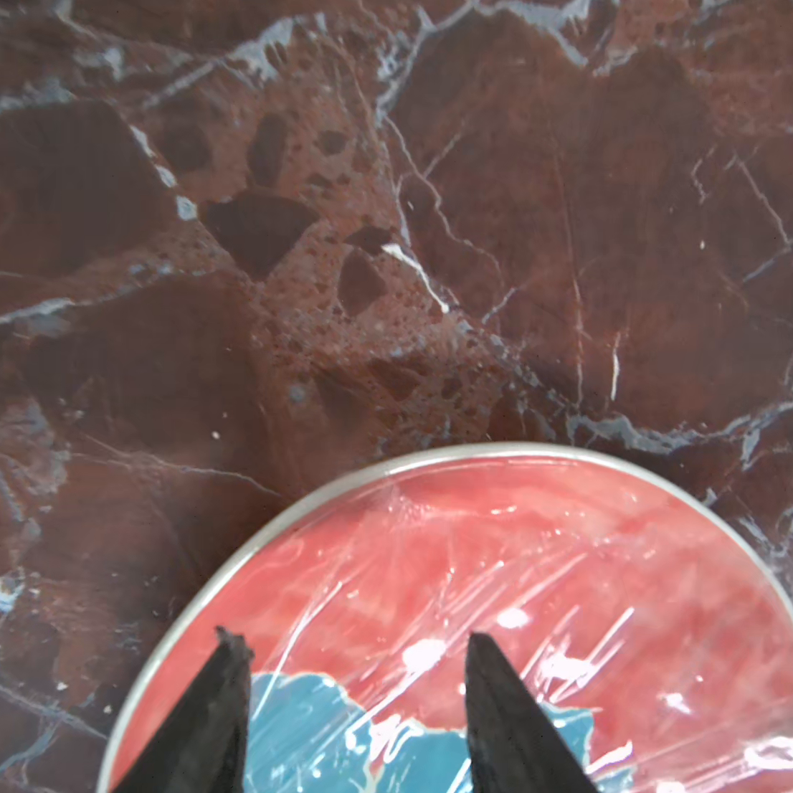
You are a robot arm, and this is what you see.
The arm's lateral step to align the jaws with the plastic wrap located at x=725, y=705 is 12.2 cm right.
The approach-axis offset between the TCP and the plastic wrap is 3.5 cm.
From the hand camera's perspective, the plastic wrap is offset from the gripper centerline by 7.1 cm down.
